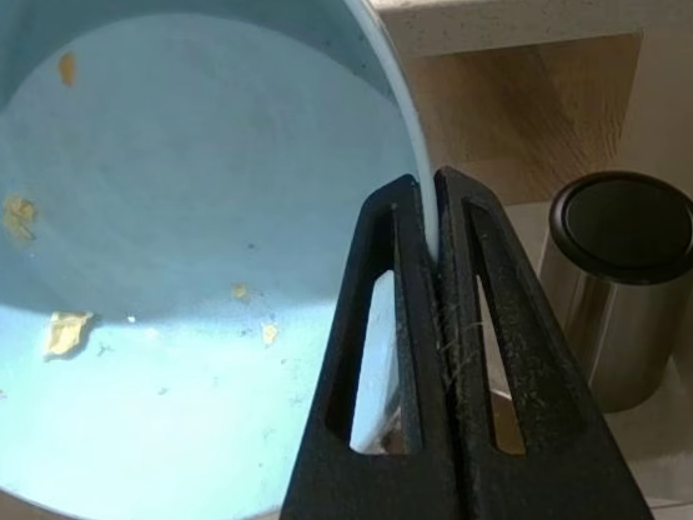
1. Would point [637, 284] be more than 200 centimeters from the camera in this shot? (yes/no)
no
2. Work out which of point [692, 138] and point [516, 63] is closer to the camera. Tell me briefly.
Point [692, 138] is nearer the lens.
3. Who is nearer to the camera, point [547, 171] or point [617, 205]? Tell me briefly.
Point [617, 205] is nearer.
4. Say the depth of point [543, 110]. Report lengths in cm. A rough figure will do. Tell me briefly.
Point [543, 110] sits about 172 centimeters away.
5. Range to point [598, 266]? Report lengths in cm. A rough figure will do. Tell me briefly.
I'd say 102 centimeters.
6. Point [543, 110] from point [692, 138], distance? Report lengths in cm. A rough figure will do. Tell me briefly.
approx 64 centimeters
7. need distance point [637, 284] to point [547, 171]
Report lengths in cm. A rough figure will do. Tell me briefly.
Around 63 centimeters, point to point.
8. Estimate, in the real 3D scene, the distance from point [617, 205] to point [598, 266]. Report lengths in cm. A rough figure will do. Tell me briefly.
~11 centimeters
